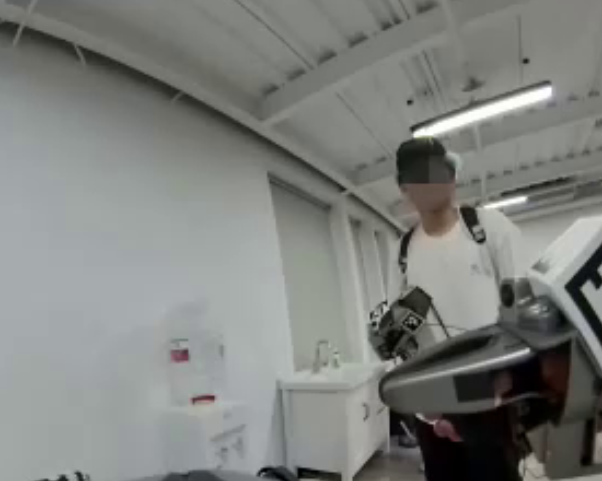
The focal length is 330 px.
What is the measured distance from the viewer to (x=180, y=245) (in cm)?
168.1

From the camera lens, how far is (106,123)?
4.847ft

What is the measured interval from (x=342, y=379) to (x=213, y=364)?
108.9 cm

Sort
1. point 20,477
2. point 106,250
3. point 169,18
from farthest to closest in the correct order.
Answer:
point 169,18, point 106,250, point 20,477

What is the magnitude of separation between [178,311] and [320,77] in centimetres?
183.2

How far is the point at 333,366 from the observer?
108.26 inches

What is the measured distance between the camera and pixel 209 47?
1.911 m

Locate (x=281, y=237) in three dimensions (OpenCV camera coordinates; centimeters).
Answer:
(-16.7, -3.0, 296.0)

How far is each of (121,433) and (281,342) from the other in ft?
4.453

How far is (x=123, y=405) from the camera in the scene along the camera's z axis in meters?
1.116

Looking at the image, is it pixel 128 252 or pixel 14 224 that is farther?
pixel 128 252

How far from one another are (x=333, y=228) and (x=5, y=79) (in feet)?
11.614

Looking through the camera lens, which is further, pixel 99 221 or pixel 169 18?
pixel 169 18

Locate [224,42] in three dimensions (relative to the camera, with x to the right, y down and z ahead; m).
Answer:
(-0.380, -1.222, 1.924)

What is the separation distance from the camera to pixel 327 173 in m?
3.609

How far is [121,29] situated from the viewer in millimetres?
1543

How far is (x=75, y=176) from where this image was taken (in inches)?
48.77

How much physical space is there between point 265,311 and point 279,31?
5.819ft

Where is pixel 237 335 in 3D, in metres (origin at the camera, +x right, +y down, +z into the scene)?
(-0.355, 0.560, 1.892)

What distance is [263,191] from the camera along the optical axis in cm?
261.6

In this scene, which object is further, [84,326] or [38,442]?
[84,326]

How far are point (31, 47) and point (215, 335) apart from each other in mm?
1704

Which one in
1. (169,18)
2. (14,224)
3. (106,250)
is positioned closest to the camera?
(14,224)
